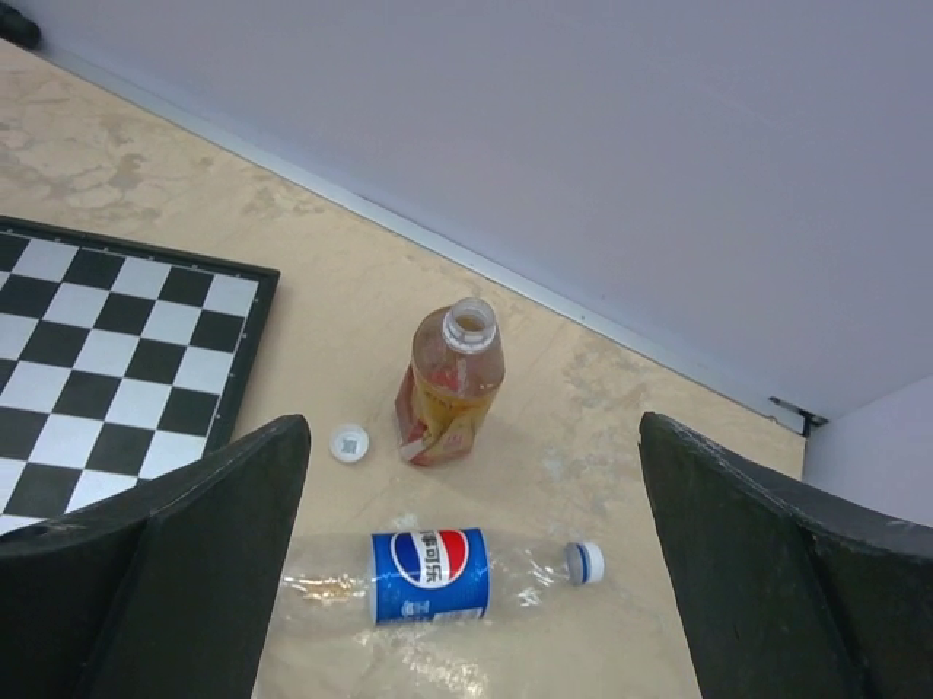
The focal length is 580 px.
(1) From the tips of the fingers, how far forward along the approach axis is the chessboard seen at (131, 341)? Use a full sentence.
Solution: Measured along the approach axis, the fingertips are short of the chessboard seen at (131, 341) by 208 mm.
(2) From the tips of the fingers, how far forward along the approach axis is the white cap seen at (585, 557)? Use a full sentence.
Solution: Measured along the approach axis, the fingertips are short of the white cap seen at (585, 557) by 76 mm.
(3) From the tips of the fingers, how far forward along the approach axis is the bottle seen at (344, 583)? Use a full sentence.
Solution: Measured along the approach axis, the fingertips are short of the bottle seen at (344, 583) by 57 mm.
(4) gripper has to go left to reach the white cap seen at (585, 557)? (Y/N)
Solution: N
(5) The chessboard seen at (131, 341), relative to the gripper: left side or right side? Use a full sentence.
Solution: Relative to the gripper, the chessboard seen at (131, 341) is on the left.
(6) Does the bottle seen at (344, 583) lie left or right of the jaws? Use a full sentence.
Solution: Horizontally, the bottle seen at (344, 583) is offset from the gripper to the left.
